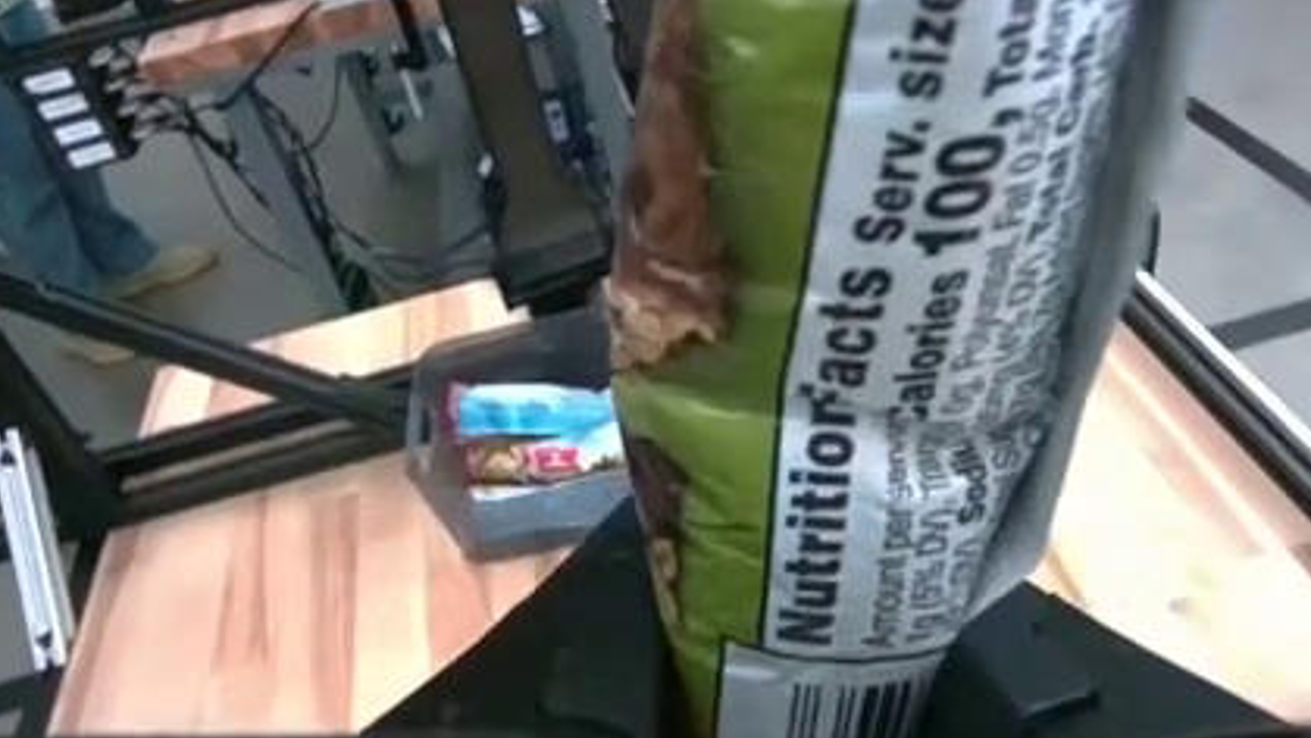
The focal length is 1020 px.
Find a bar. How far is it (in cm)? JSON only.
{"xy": [890, 267], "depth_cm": 5.9}
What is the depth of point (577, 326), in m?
0.684
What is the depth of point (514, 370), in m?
0.689
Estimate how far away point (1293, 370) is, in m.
1.742
